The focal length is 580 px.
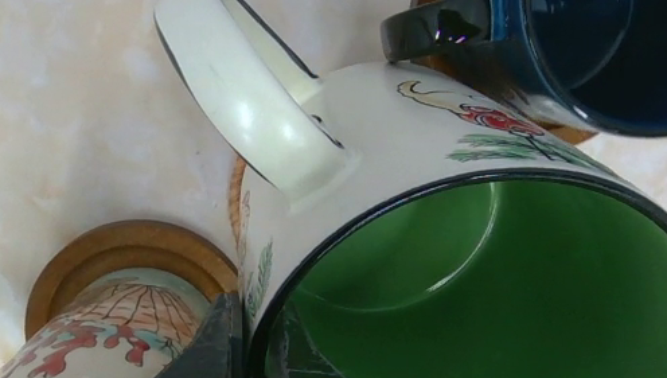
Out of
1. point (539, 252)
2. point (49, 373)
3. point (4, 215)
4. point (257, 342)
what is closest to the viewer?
point (257, 342)

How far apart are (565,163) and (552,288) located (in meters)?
0.071

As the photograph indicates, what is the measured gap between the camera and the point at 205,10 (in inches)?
4.83

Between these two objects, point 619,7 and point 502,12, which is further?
point 619,7

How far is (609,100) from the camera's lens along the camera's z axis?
0.771 feet

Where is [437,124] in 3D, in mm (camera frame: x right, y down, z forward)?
(23, -14, 137)

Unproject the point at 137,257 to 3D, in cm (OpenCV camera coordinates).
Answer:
(-8.9, 3.1, 25.3)

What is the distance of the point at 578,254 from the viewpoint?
0.548 feet

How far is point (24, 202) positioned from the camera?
251 mm

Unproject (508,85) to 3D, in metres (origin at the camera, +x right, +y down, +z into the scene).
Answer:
(0.056, -0.033, 0.202)

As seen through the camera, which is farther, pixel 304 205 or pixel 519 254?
pixel 519 254

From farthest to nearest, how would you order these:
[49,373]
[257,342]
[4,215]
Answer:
1. [4,215]
2. [49,373]
3. [257,342]

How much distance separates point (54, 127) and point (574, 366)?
221 millimetres

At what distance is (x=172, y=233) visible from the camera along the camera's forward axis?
255 millimetres

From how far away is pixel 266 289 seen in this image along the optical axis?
0.379 ft

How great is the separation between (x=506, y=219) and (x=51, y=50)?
19.5cm

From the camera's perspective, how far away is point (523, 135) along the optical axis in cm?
13.4

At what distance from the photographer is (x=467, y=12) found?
0.192m

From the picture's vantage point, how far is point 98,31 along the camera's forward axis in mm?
244

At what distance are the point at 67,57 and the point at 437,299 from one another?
0.182 m

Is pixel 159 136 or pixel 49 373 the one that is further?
pixel 159 136

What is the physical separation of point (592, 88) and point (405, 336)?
0.139m

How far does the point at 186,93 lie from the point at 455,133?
0.157 meters
